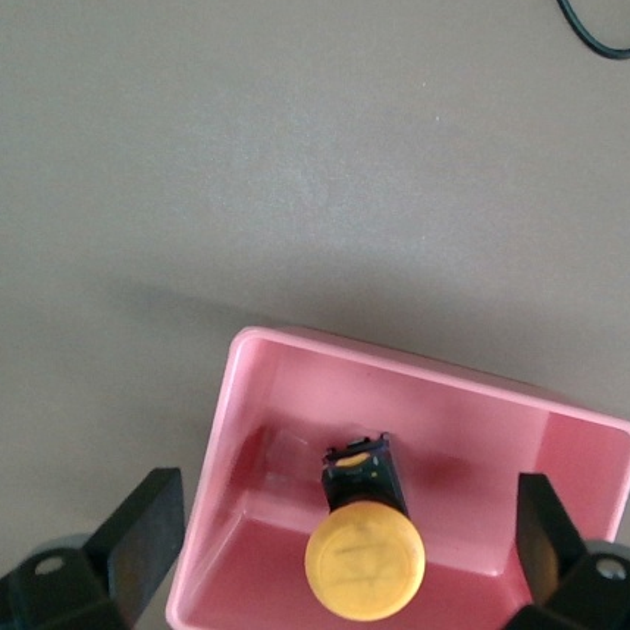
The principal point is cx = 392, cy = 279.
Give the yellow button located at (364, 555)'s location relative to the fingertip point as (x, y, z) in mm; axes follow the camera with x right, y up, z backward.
(2, -29, -18)

